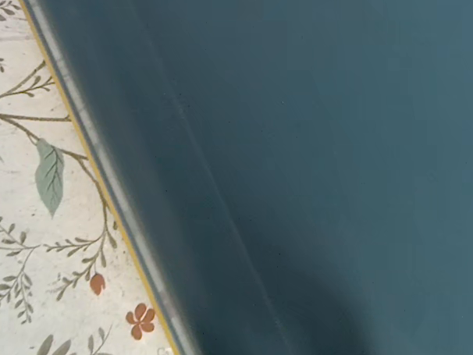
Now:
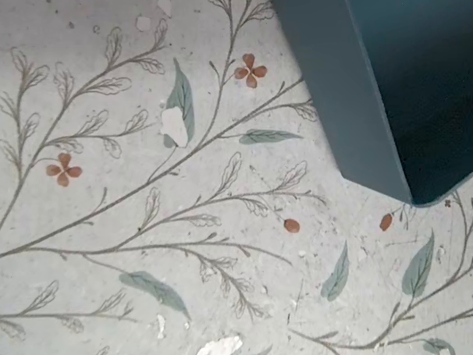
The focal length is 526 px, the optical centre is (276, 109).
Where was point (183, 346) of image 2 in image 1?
out of view
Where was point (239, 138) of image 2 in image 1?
out of view
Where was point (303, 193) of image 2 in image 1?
out of view
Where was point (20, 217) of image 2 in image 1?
out of view
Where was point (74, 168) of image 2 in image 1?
out of view
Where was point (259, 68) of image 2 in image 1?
out of view
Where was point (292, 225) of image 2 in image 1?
out of view
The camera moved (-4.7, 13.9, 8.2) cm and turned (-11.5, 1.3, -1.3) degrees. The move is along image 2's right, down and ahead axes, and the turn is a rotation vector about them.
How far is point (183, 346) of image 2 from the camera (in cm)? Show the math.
Same point in image 1: out of view, so can't triangulate
Depth ≈ 22.5 cm
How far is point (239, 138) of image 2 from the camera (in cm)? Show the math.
Same point in image 1: out of view, so can't triangulate
Depth ≈ 23.2 cm
